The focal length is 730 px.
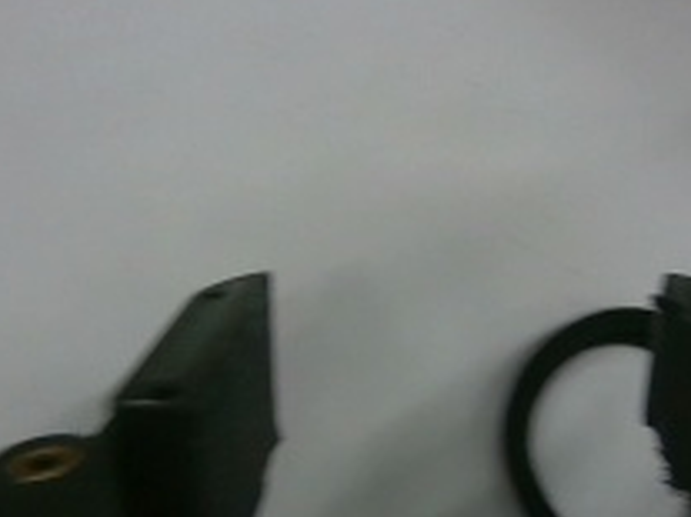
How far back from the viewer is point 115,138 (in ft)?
0.56

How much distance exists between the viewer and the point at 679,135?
16.5 cm

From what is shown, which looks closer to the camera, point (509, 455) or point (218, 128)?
point (509, 455)

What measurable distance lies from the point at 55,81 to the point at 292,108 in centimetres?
5.8

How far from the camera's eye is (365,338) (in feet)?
0.47

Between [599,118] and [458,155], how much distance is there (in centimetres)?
3.6

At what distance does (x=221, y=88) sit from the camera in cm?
17.8

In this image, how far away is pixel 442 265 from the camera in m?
0.15

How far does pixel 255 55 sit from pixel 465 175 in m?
0.06

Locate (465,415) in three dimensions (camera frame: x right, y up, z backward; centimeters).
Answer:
(2.3, -2.9, -13.3)

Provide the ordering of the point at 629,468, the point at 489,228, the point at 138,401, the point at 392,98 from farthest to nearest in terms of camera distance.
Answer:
the point at 392,98 → the point at 489,228 → the point at 629,468 → the point at 138,401

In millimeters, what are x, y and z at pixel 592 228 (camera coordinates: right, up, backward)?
(53, 6, -153)

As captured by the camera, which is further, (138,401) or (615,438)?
(615,438)

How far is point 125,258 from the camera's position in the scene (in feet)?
0.51

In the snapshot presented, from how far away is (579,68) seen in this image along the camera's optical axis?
0.18m

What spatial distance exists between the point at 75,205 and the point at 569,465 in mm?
116

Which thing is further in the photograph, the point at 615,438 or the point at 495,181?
the point at 495,181

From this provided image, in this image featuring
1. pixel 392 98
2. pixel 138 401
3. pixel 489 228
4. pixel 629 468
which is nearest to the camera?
pixel 138 401

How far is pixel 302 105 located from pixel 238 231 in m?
0.04

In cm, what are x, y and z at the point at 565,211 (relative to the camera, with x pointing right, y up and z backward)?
(4.8, 1.0, -15.6)

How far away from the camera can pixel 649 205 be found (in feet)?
0.51

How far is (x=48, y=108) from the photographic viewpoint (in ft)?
0.58

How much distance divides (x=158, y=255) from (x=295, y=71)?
5.8cm
